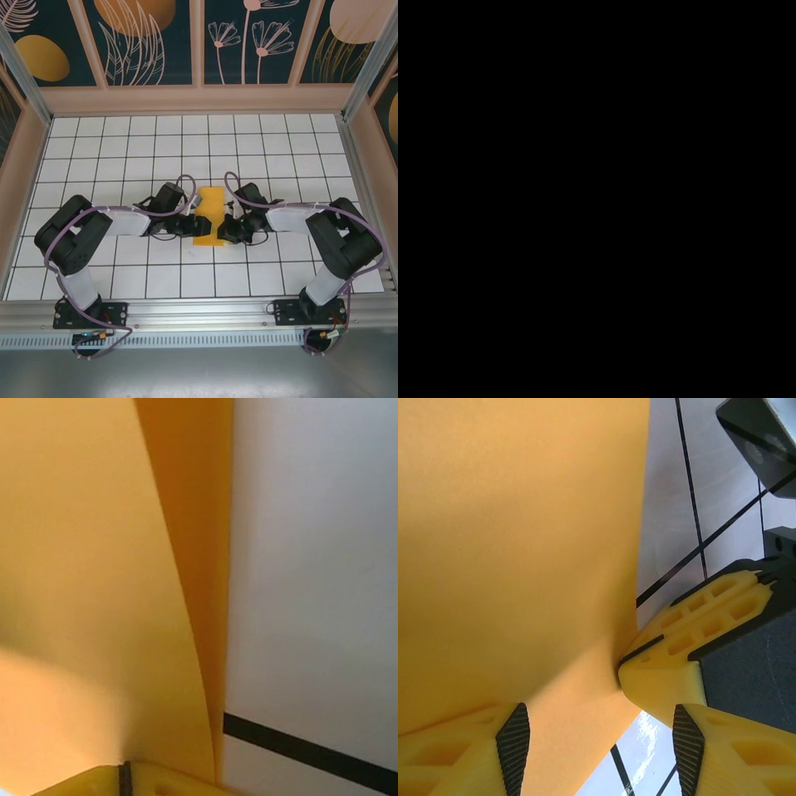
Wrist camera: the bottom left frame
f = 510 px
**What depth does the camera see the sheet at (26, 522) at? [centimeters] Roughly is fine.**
Somewhere near 8 cm.

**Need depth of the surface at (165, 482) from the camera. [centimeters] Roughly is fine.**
I'd estimate 6 cm.

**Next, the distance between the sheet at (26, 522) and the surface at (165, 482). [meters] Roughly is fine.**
Around 0.03 m.

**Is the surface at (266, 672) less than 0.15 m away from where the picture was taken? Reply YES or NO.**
YES

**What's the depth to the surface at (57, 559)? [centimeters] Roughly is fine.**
Approximately 8 cm.

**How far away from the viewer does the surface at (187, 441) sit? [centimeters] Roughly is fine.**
Its depth is about 6 cm.

